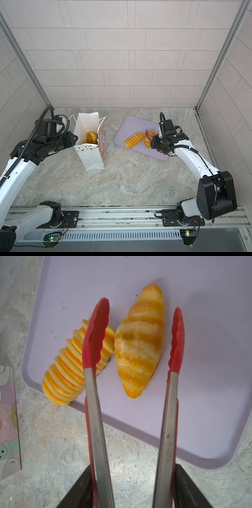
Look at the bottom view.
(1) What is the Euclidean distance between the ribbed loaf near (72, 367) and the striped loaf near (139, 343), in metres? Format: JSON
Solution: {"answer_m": 0.103}
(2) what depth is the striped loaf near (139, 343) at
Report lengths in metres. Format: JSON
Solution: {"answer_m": 0.171}
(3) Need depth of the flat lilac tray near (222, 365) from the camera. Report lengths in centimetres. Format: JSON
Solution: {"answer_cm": 17.8}
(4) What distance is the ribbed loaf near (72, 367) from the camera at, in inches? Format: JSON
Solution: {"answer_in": 8.2}
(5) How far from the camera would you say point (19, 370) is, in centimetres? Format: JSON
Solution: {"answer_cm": 31.4}
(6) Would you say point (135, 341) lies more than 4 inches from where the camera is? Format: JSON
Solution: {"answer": true}
